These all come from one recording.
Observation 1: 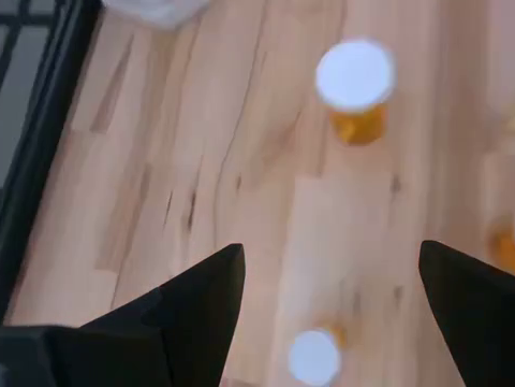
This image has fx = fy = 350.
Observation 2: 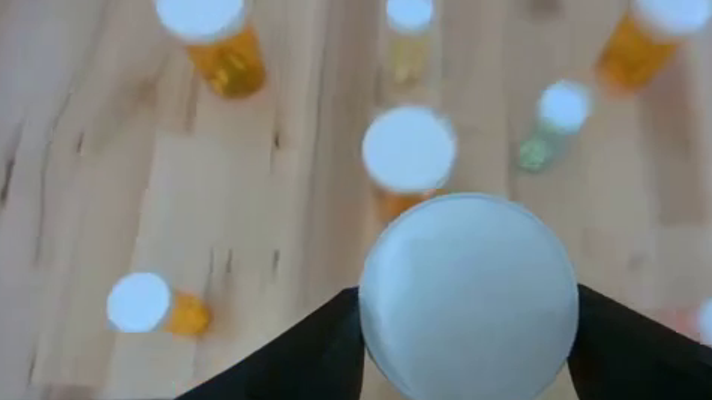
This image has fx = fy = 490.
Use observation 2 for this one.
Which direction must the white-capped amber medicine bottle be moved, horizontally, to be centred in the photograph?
Right.
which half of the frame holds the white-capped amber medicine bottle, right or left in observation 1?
Right.
